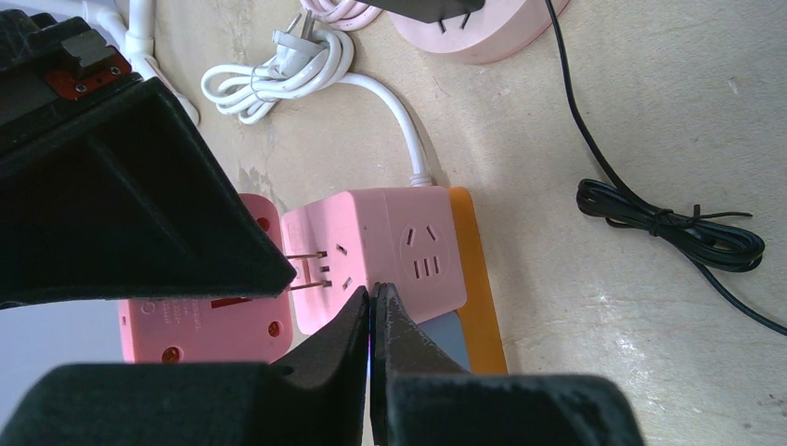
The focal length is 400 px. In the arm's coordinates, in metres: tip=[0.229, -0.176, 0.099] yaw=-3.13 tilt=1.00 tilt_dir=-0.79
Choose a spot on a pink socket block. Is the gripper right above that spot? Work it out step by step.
Pink socket block: at (383, 232)
Going straight down, the gripper lands at: (431, 275)
Gap right in the picture: about -0.010 m
Gap up in the picture: about 0.019 m
Picture right, in the arm's axes = (cos(yaw), sin(yaw)) = (cos(-3.13), sin(-3.13)) = (-1.000, -0.012)
Picture up, in the arm's axes = (-sin(yaw), cos(yaw)) = (0.012, -1.000)
Move = gap right * picture right + gap up * picture up = -0.010 * (-1.000, -0.012) + 0.019 * (0.012, -1.000) = (0.010, -0.019) m
Goal = tip + move = (0.229, -0.176) + (0.010, -0.019) = (0.239, -0.195) m
Distance to move = sqrt(0.010^2 + (-0.019)^2) = 0.021 m
Lined up (within 0.02 m)? 0.021 >= 0.02, so no
